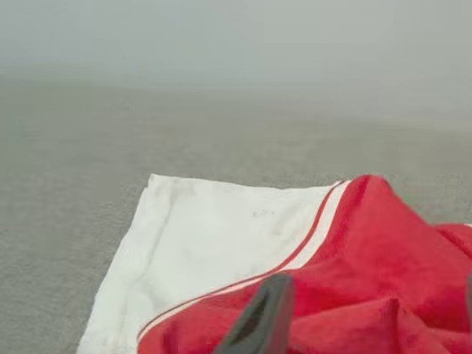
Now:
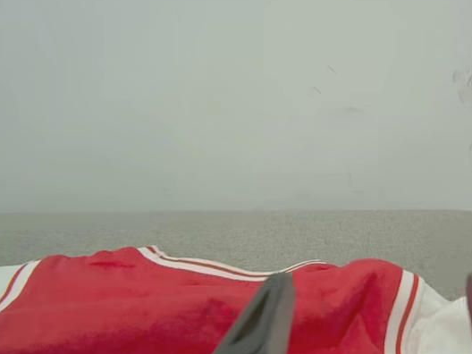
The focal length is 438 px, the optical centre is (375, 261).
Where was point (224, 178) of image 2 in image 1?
[397, 78]
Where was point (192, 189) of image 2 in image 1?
[359, 88]
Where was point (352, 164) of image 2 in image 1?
out of view
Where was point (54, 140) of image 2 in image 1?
[220, 15]
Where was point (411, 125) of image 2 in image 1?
out of view
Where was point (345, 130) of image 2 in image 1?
out of view
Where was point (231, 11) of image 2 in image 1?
out of view
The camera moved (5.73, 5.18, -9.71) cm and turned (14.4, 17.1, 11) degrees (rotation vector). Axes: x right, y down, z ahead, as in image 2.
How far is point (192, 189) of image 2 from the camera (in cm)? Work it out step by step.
Same point in image 1: (359, 88)
Lens distortion: small
With the camera's turn undone = (359, 88) rotated by (-14.4, -17.1, -11) degrees = (205, 218)
Disparity in y = 218 - 189 = 29 px
Pixels from centre = 218 - 261 = -43 px
Depth = (focal length * move down - pixels from centre * move ahead) / disparity = (438 * 5.18 - (-43) * (-9.71)) / 29 = (2268.84 - 417.53) / 29 = 1851.31 / 29 = 63.8 cm
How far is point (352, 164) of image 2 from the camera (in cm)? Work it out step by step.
Same point in image 1: out of view, so can't triangulate
Estimated depth ≈ 66.1 cm
